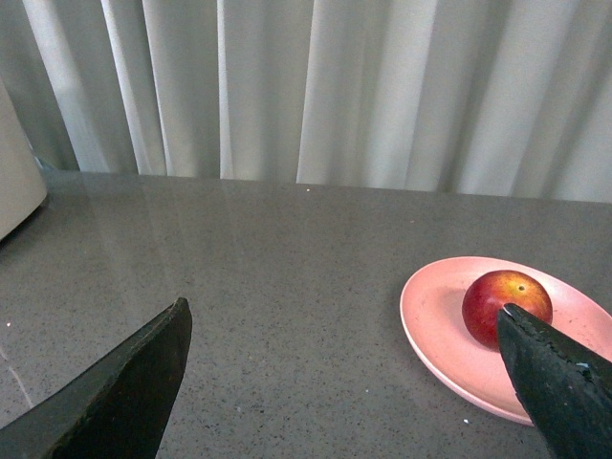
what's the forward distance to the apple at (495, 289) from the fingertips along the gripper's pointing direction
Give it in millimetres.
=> Approx. 213 millimetres.
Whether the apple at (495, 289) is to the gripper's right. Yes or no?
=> yes
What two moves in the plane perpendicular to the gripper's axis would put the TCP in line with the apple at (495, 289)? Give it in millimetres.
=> Right by 175 millimetres; down by 159 millimetres.
